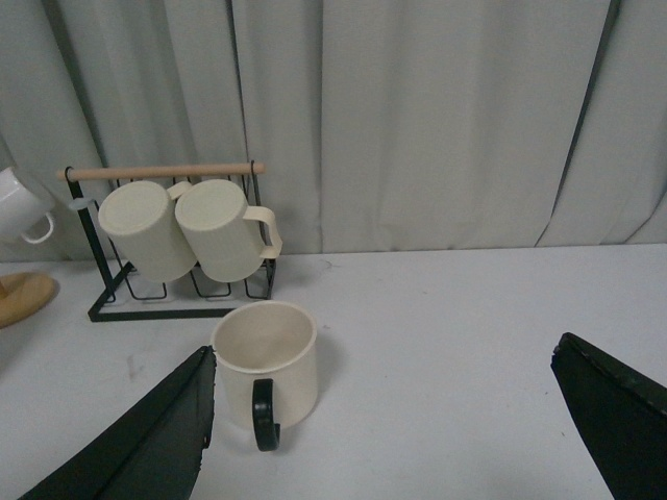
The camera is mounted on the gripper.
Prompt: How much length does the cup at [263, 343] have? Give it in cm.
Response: 11.8 cm

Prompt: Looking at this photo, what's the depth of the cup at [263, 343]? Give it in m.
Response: 0.432 m

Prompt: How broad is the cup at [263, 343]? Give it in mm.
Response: 82 mm

